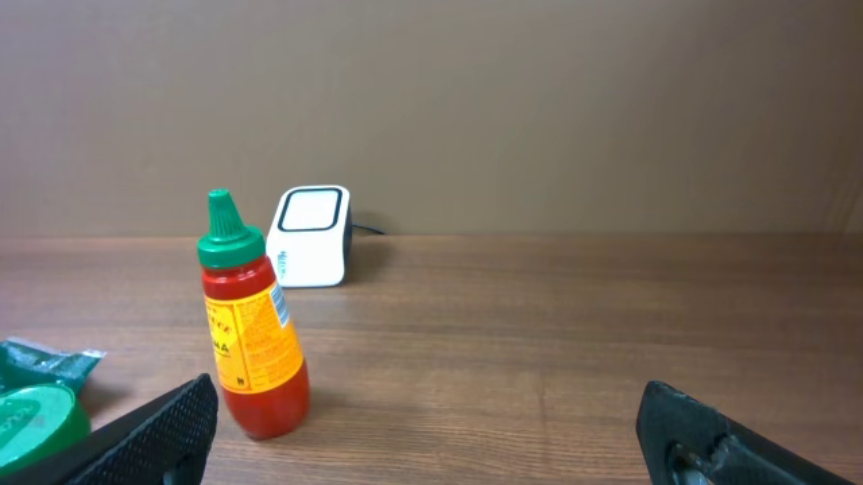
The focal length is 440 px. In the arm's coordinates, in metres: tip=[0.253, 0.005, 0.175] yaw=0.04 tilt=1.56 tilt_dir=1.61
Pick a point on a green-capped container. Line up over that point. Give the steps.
Green-capped container: at (43, 416)
Where the gripper would land: below the picture
Error right in the picture ≈ -0.215 m
Error up in the picture ≈ 0.103 m
Picture right, in the arm's axes = (cos(yaw), sin(yaw)) = (cos(0.04), sin(0.04)) = (0.999, 0.040)
Picture up, in the arm's axes = (-sin(yaw), cos(yaw)) = (-0.040, 0.999)
Move = error right · picture right + error up · picture up = -0.215 · (0.999, 0.040) + 0.103 · (-0.040, 0.999) = (-0.219, 0.094) m
New position = tip + move = (0.253, 0.005) + (-0.219, 0.094) = (0.034, 0.099) m
Length of the move = √((-0.219)² + 0.094²) = 0.238 m
Lined up already (within 0.02 m)? 0.238 ≥ 0.02, so no
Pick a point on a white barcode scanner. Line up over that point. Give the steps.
White barcode scanner: at (310, 229)
Where the gripper would land: below the picture
Error right in the picture ≈ -0.144 m
Error up in the picture ≈ 0.400 m
Picture right, in the arm's axes = (cos(yaw), sin(yaw)) = (cos(0.04), sin(0.04)) = (0.999, 0.040)
Picture up, in the arm's axes = (-sin(yaw), cos(yaw)) = (-0.040, 0.999)
Move = error right · picture right + error up · picture up = -0.144 · (0.999, 0.040) + 0.400 · (-0.040, 0.999) = (-0.160, 0.394) m
New position = tip + move = (0.253, 0.005) + (-0.160, 0.394) = (0.093, 0.399) m
Length of the move = √((-0.160)² + 0.394²) = 0.425 m
Lined up already (within 0.02 m)? 0.425 ≥ 0.02, so no
